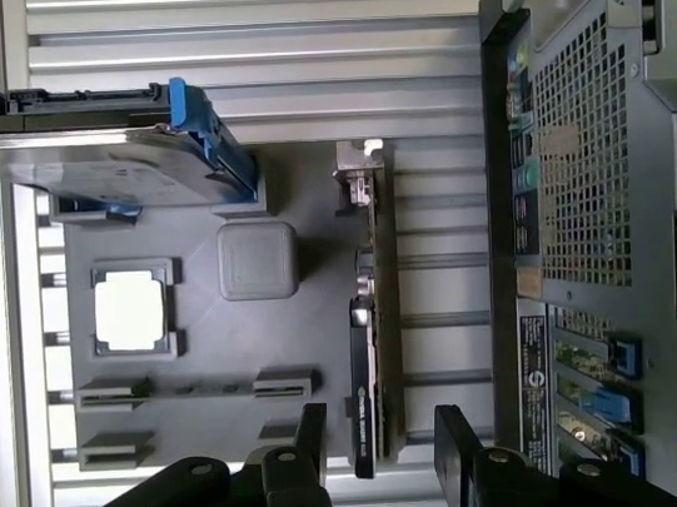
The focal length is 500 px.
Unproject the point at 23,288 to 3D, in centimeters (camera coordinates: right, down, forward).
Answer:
(-21.0, 2.3, 32.9)

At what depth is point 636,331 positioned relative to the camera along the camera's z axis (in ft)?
0.593

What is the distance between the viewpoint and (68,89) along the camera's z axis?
33.2cm

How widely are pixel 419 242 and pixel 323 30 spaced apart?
0.505ft

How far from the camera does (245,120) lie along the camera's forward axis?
33.0 cm

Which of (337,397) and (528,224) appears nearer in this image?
(528,224)

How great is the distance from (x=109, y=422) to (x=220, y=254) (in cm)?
20.4

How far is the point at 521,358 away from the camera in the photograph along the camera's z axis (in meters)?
0.308

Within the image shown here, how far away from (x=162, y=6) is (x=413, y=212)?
0.215 m

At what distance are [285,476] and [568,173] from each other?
0.653ft

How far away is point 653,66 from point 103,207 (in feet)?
0.922

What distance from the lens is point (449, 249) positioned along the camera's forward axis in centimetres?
32.8

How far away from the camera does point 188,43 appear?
0.332 m

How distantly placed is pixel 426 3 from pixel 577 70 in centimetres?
14.4

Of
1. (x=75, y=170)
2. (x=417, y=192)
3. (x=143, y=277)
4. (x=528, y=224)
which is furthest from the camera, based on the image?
(x=417, y=192)

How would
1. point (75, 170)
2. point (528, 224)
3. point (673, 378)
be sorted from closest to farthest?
point (673, 378), point (75, 170), point (528, 224)

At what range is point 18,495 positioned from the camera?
329 millimetres

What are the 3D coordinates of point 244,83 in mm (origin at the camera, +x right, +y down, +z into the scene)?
(-62, -113, 331)

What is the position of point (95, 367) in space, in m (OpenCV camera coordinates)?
(-0.158, 0.074, 0.321)

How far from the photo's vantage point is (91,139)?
177mm

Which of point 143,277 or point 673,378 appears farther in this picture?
point 143,277

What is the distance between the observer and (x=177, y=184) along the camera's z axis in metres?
0.251
